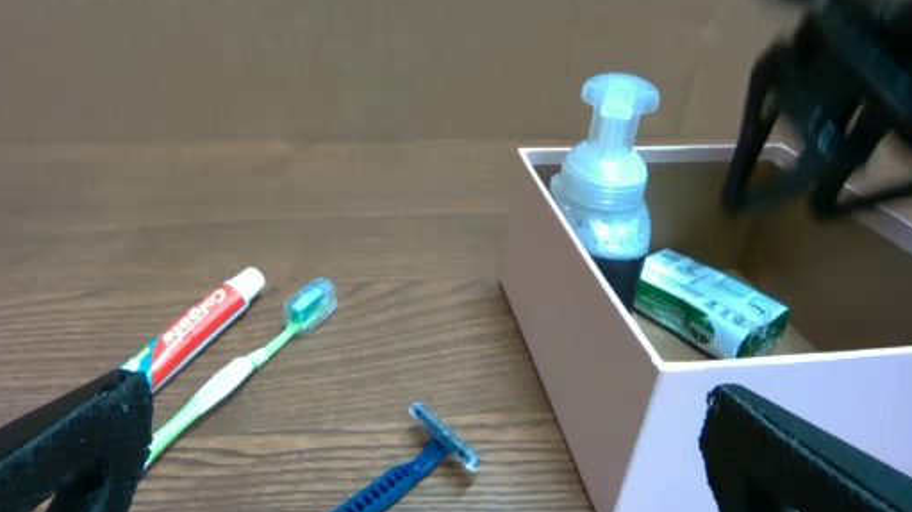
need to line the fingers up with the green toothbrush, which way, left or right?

Left

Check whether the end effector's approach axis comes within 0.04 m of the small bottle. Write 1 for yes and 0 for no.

0

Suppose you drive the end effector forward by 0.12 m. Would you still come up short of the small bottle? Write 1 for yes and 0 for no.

1

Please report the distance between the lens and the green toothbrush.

0.351 m

